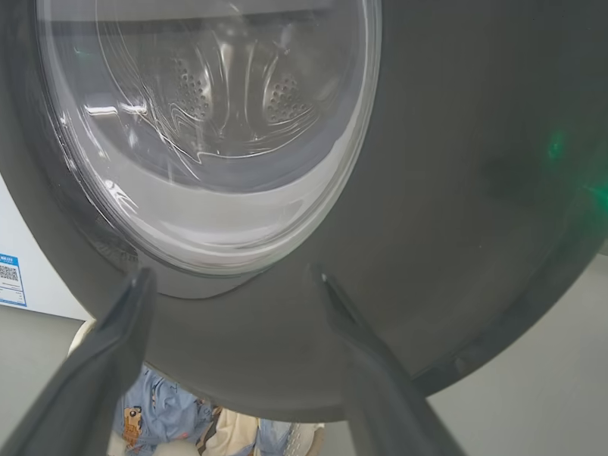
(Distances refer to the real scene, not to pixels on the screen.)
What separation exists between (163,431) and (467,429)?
499 mm

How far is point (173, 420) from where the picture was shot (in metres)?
0.430

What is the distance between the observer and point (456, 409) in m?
0.699

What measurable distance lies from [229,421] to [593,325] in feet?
3.346

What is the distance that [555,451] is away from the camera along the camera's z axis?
70.3 centimetres

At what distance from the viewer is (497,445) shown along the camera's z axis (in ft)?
2.205

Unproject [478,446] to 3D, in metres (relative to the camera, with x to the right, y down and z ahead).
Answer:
(0.275, 0.348, 0.657)

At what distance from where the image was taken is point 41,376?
1.555 ft

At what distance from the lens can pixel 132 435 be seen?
43.4cm

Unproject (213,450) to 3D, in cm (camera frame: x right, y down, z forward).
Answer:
(-11.0, 26.9, 45.1)

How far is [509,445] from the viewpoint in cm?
68.2

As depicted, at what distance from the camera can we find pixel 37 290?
1.611 ft

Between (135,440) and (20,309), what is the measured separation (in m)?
0.290

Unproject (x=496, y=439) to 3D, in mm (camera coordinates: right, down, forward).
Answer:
(312, 348, 681)

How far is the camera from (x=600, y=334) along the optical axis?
104.3 cm
